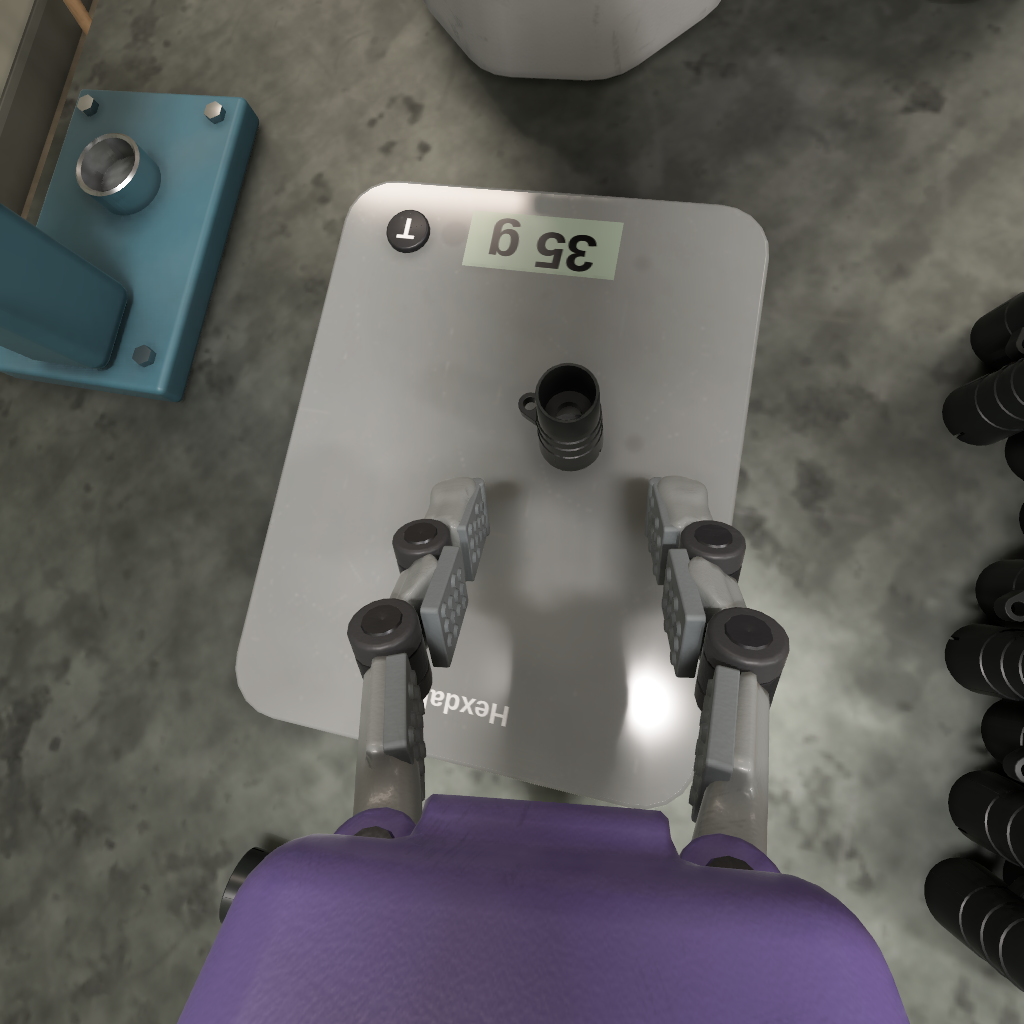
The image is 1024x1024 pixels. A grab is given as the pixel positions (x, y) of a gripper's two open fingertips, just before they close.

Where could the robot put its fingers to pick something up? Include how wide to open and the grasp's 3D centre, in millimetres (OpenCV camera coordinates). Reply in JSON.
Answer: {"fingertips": [[84, 223], [164, 137]], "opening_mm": 53, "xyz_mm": [-175, -150, 240]}

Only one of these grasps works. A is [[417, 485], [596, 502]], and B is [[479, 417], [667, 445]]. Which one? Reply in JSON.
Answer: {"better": "B", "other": "slips"}

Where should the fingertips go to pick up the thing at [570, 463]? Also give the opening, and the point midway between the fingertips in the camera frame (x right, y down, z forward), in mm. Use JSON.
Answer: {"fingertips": [[509, 439], [633, 423]], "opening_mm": 41, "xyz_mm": [20, -27, 178]}

